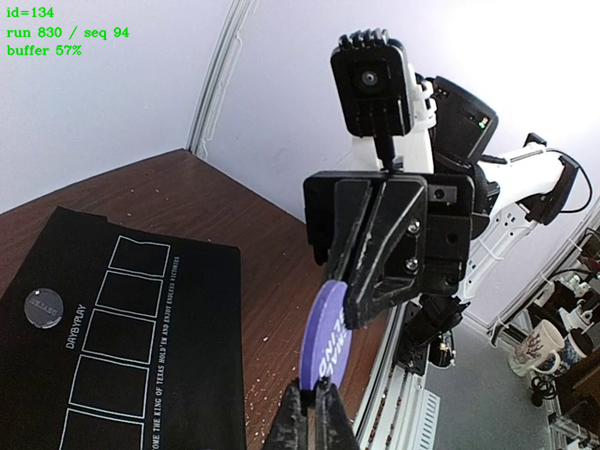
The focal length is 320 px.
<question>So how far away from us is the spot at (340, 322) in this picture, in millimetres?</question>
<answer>The depth of the spot at (340, 322) is 109 millimetres.</answer>
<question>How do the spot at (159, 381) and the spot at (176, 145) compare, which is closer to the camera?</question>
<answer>The nearer to the camera, of the spot at (159, 381) and the spot at (176, 145), is the spot at (159, 381).</answer>
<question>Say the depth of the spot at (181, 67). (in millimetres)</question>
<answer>From the viewpoint of this photo, the spot at (181, 67) is 659 millimetres away.</answer>
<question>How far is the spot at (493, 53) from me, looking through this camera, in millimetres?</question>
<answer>The range from the camera to the spot at (493, 53) is 514 millimetres.</answer>
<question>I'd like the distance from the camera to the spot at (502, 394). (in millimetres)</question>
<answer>The range from the camera to the spot at (502, 394) is 560 millimetres.</answer>
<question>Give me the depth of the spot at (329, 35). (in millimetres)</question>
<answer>From the lens, the spot at (329, 35) is about 638 millimetres away.</answer>
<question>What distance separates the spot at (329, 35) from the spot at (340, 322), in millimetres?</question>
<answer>From the spot at (329, 35) to the spot at (340, 322) it is 727 millimetres.</answer>
